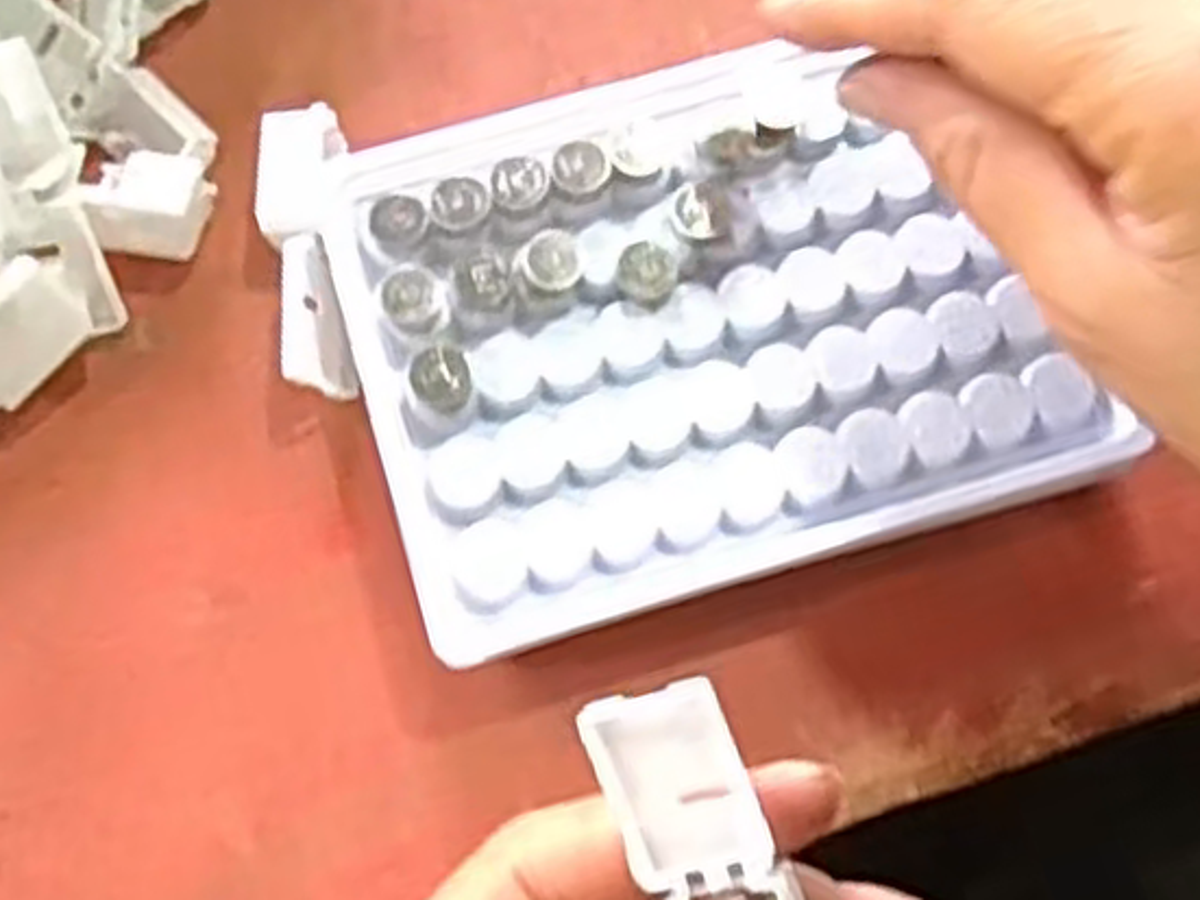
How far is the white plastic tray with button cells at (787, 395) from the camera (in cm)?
25.7
